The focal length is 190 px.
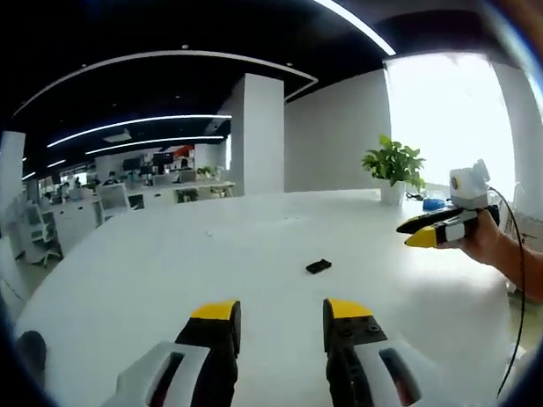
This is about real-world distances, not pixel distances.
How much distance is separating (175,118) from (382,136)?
16.298 ft

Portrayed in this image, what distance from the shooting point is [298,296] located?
0.703 feet

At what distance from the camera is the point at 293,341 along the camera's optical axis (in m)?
0.142

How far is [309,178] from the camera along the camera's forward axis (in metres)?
3.422

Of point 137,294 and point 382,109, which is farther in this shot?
point 382,109

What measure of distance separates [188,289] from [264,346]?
140mm

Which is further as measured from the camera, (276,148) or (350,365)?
(276,148)

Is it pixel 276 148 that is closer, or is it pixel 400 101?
pixel 400 101

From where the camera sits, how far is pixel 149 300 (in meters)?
0.185

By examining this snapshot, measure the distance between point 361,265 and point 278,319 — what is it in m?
0.181

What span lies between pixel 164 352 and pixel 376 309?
0.220 m

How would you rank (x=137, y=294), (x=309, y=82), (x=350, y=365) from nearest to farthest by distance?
(x=350, y=365)
(x=137, y=294)
(x=309, y=82)

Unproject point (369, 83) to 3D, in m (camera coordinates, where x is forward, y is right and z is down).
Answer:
(1.990, 1.370, -1.762)

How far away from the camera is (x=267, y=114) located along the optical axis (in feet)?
9.051

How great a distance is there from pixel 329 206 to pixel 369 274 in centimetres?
54.8

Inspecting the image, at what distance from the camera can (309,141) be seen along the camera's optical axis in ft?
10.797

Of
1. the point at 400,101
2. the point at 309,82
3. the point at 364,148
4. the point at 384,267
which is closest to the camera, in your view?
the point at 384,267

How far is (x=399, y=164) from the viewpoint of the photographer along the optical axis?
757 mm

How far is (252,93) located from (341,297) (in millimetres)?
3035

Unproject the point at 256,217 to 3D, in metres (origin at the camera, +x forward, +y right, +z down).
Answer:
(0.603, -0.049, 0.046)

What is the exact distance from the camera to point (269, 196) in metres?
1.060

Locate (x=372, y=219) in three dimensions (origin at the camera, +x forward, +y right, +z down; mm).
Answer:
(566, 343, 50)

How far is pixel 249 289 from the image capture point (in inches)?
9.14
